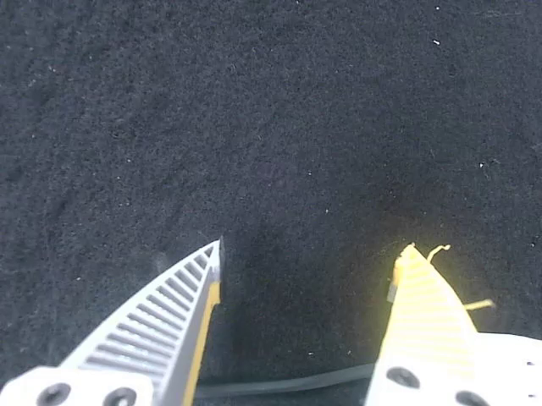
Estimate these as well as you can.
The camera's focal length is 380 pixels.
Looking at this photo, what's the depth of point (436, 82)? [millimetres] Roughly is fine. 192 millimetres
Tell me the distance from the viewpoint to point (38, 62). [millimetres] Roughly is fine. 153 millimetres
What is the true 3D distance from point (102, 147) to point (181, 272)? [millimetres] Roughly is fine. 66 millimetres
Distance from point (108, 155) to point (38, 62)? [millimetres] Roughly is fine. 47 millimetres
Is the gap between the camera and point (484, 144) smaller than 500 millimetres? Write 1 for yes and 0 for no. 1
